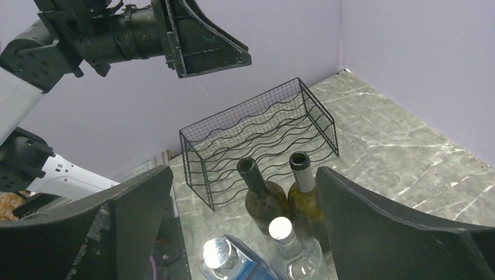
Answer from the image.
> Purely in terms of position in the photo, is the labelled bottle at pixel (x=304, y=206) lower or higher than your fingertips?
Lower
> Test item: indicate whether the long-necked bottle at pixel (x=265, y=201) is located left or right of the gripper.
Right
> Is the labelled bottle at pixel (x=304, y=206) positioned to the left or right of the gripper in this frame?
Right
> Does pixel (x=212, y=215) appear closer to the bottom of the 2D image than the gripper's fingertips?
Yes
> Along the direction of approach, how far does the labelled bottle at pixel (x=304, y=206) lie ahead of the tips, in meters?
About 0.098 m
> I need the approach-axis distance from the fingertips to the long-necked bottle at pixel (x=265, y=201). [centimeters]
About 10.7 cm
